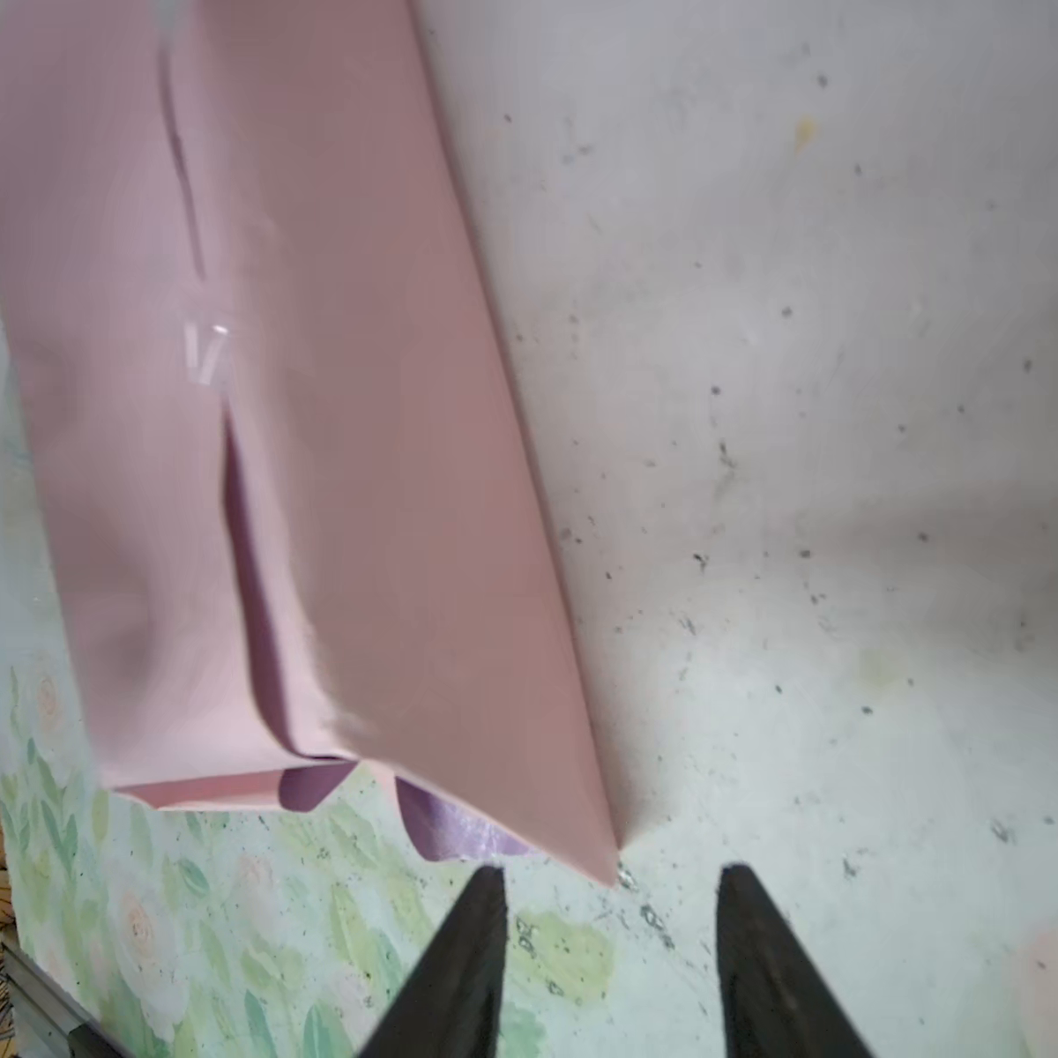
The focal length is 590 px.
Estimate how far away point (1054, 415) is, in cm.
11.4
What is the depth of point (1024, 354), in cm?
11.5
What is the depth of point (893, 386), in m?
0.128
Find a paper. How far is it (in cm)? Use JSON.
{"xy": [274, 413], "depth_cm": 11.7}
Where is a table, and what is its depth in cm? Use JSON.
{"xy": [971, 549], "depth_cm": 12.3}
